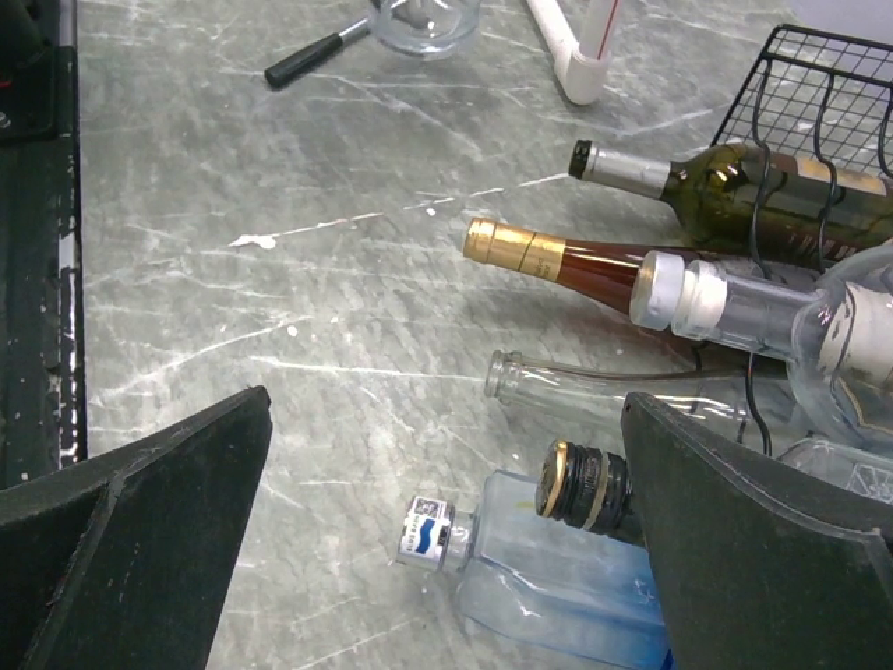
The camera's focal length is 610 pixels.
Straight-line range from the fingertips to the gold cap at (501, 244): 24.9 cm.
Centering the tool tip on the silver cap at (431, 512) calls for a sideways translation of 1.1 cm left.
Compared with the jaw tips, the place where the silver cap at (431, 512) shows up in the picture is lower.
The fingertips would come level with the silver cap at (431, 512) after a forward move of 4.0 cm.
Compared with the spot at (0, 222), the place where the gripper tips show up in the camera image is lower.
